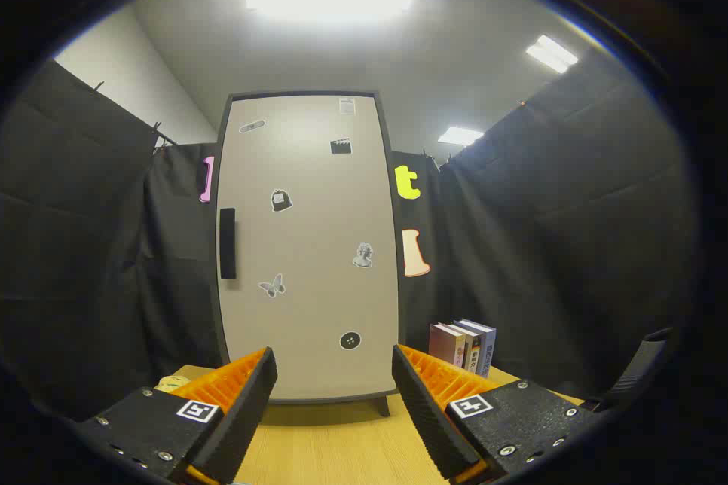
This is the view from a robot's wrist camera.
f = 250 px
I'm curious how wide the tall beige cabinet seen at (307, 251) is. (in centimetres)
31.1 centimetres.
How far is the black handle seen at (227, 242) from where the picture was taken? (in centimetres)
38.4 centimetres.
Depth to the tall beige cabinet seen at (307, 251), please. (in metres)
0.406 metres.
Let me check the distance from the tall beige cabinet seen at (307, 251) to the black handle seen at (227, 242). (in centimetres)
13.4 centimetres.
